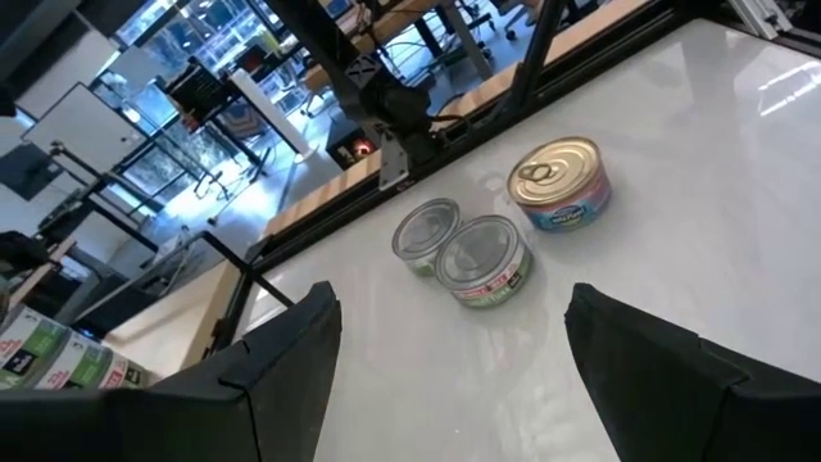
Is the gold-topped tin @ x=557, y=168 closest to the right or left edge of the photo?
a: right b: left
a
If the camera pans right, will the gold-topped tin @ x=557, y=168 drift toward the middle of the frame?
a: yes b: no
a
